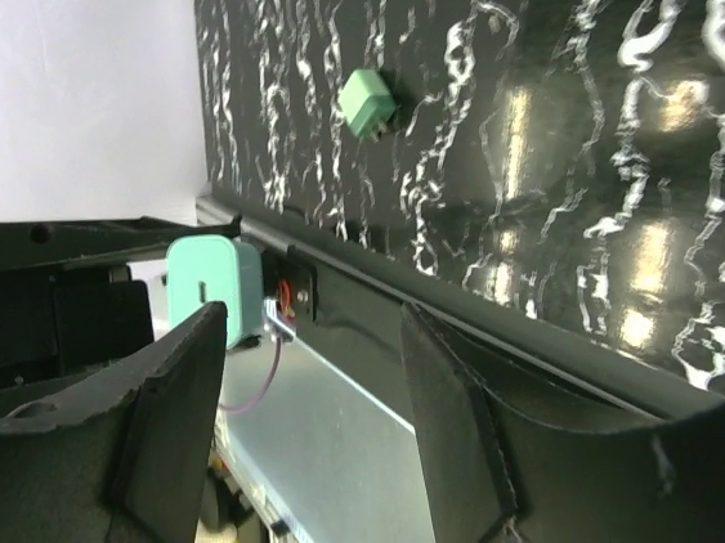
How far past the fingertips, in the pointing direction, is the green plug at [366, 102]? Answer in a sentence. The forward distance from the fingertips along the approach axis to the green plug at [366, 102] is 28.3 cm.
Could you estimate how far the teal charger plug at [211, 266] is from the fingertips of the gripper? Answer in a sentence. From the end effector fingertips to the teal charger plug at [211, 266] it is 5.6 cm.
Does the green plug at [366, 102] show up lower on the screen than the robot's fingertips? No.
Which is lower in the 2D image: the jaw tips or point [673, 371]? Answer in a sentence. Point [673, 371] is lower in the 2D image.
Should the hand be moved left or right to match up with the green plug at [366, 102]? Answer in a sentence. Relative to the end effector, the green plug at [366, 102] falls on the right.
